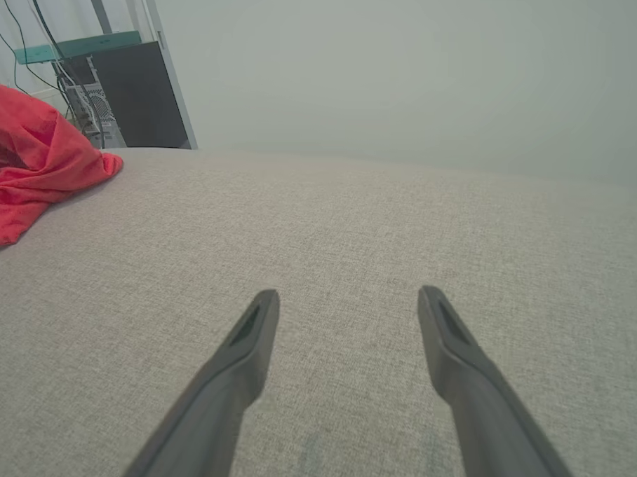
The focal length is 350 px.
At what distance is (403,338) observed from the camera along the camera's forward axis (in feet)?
0.55

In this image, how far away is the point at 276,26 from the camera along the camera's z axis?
698 mm

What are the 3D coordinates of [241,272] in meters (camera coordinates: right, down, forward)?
(-0.050, 0.023, 0.230)

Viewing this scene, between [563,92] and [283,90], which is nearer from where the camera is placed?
[563,92]

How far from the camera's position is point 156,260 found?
0.832 ft

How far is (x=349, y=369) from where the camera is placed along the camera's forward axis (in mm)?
158

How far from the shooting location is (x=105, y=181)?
40.8 centimetres

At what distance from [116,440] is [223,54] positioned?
0.80 m

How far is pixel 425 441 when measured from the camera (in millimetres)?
127

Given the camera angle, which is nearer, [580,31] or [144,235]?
[144,235]

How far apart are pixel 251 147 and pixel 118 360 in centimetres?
74.6

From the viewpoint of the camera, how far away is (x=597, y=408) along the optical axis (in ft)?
0.42

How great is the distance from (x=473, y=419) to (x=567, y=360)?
0.12 metres

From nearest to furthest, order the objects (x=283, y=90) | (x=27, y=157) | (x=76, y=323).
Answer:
(x=76, y=323) → (x=27, y=157) → (x=283, y=90)

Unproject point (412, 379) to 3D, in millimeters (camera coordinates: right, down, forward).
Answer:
(42, 64, 149)

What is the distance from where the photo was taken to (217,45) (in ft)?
2.54

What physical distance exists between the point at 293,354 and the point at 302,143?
0.69 metres

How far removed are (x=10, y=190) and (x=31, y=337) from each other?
0.19 metres

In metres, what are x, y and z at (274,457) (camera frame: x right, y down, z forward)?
(-0.018, 0.087, 0.131)

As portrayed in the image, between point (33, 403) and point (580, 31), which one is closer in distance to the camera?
point (33, 403)

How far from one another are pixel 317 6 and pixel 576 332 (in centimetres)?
68.0

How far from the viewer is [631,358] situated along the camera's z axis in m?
0.14

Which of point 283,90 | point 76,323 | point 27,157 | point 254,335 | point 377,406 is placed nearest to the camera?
point 254,335
